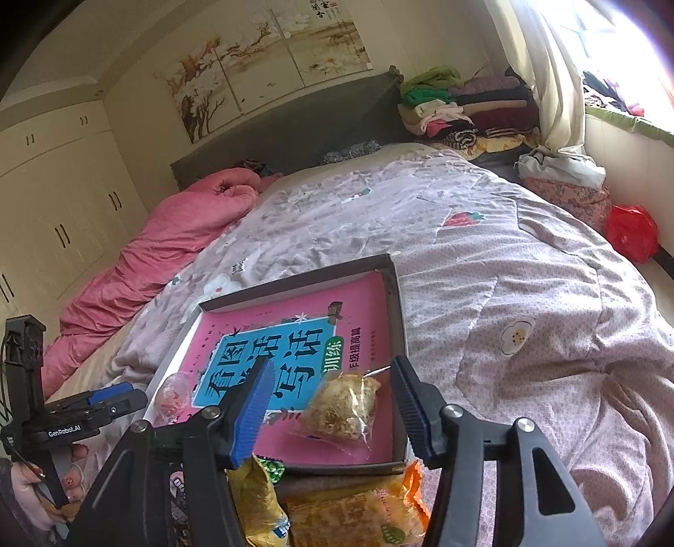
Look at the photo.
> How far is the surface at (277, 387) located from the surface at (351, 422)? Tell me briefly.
roughly 100 mm
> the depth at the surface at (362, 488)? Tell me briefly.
The surface at (362, 488) sits about 124 mm away.
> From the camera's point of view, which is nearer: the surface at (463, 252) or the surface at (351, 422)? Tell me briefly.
Pretty sure it's the surface at (351, 422).
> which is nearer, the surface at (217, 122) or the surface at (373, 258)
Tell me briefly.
That would be the surface at (373, 258).
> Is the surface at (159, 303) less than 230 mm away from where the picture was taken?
No
